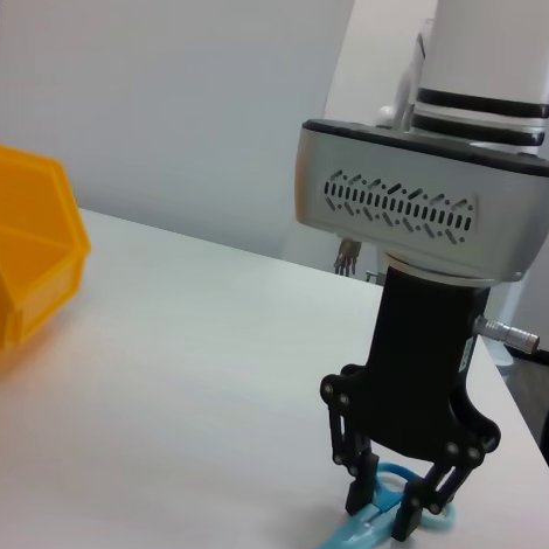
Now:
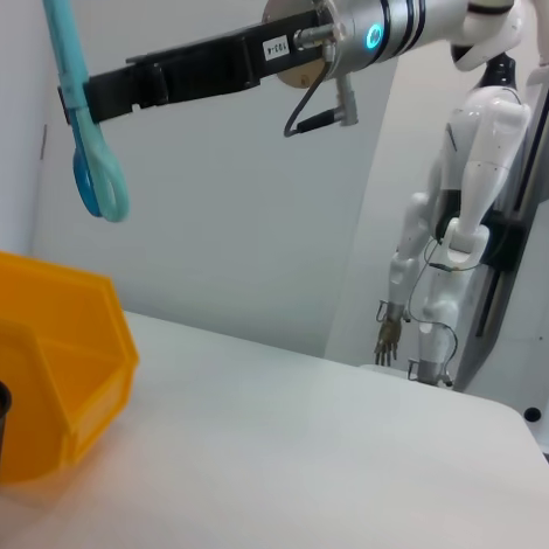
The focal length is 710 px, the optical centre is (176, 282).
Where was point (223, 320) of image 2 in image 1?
[181, 220]
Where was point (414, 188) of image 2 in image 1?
[381, 102]
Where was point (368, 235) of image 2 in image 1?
hidden
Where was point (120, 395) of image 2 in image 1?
[70, 282]
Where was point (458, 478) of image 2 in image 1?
hidden
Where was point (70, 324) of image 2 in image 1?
[18, 208]
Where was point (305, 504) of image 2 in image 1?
[251, 389]
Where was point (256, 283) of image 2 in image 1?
[215, 183]
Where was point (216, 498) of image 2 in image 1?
[163, 382]
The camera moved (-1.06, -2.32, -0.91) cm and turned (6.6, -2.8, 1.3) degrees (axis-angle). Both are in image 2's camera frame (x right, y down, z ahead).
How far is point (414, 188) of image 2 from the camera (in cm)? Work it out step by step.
Same point in image 1: (381, 102)
Lens distortion: small
Corrected for the turn = (381, 102) rotated by (-6.6, 2.8, -1.3) degrees = (411, 180)
Shift in y = 180 − 188 = -8 px, too small to triangulate
Depth by eye ≈ 268.1 cm
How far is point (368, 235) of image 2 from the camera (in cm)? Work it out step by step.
Same point in image 1: hidden, so can't triangulate
Depth by eye ≈ 277.0 cm
